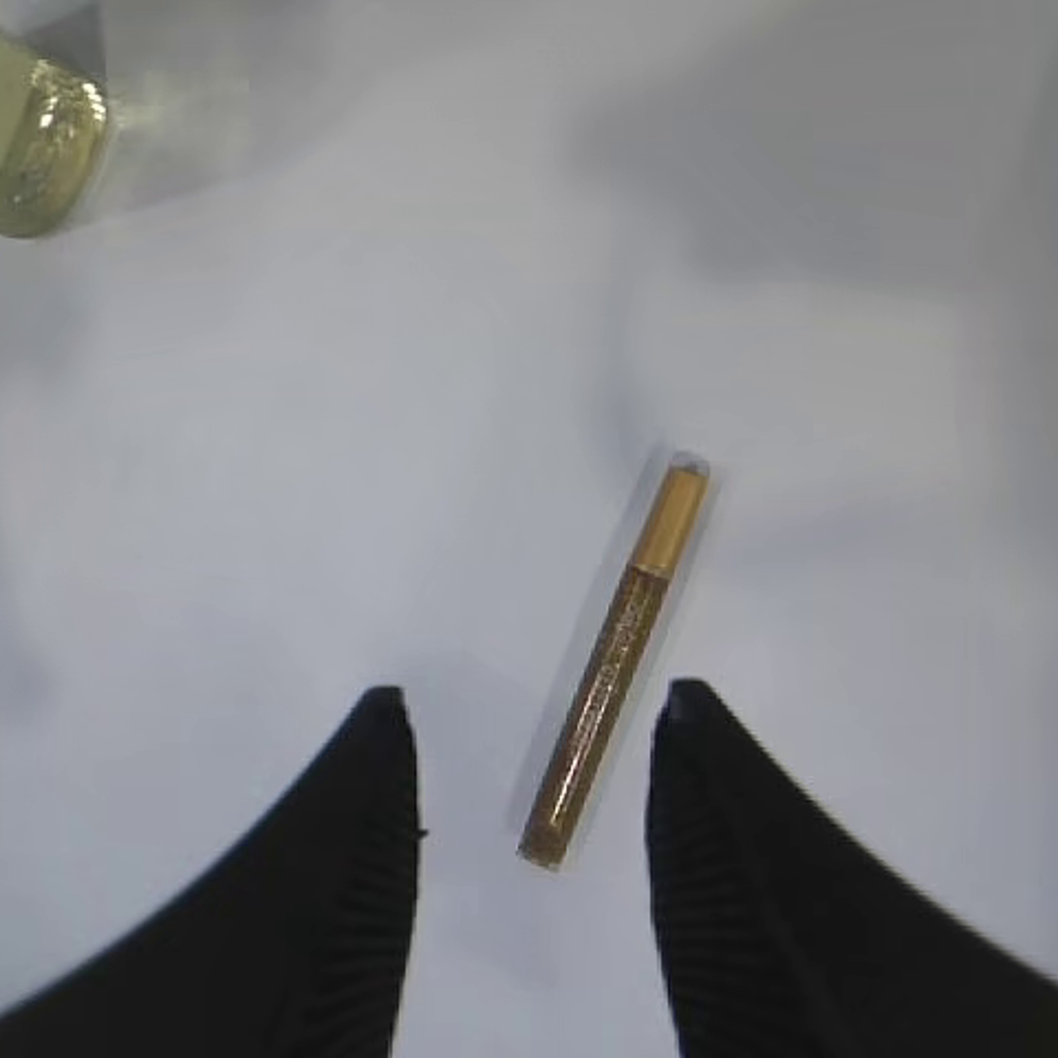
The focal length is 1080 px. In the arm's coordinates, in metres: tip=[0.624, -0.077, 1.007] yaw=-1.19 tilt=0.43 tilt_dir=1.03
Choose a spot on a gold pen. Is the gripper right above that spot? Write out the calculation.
Gold pen: at (627, 629)
Spot straight below the gripper: (694, 512)
Gap right in the picture: about -0.020 m
Gap up in the picture: about -0.035 m
Picture right, in the arm's axes = (cos(yaw), sin(yaw)) = (cos(-1.19), sin(-1.19)) = (0.372, -0.928)
Picture up, in the arm's axes = (-sin(yaw), cos(yaw)) = (0.928, 0.372)
Move = gap right * picture right + gap up * picture up = -0.020 * (0.372, -0.928) + (-0.035) * (0.928, 0.372) = (-0.040, 0.006) m
New position = tip + move = (0.624, -0.077) + (-0.040, 0.006) = (0.584, -0.071) m
Distance to move = sqrt((-0.040)^2 + 0.006^2) = 0.040 m
Lined up (within 0.02 m)? 0.040 >= 0.02, so no
